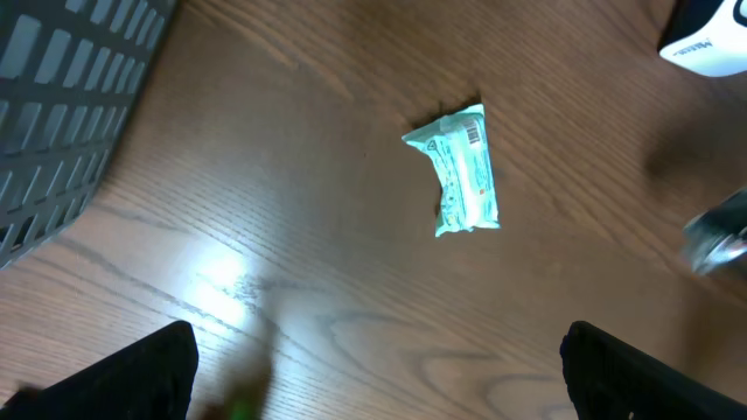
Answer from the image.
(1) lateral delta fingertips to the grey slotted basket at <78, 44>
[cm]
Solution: Roughly 15.1 centimetres to the left.
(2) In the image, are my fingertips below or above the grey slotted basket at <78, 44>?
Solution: In the image, the fingertips are below the grey slotted basket at <78, 44>.
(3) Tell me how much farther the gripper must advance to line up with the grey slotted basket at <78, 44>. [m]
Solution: About 0.138 metres.
